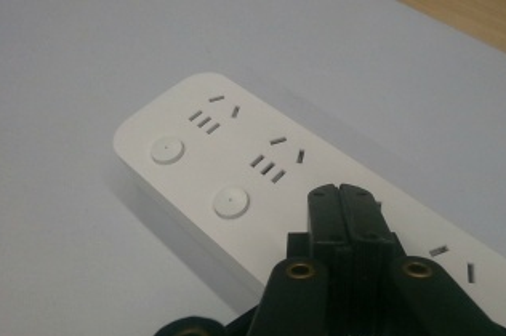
Prompt: open gripper how much for the round button seen at (231, 200)? I need it in cm. Number only.
Response: 1.4

Prompt: what depth is the round button seen at (231, 200) at
I need it in cm. Number only.
Response: 14.3

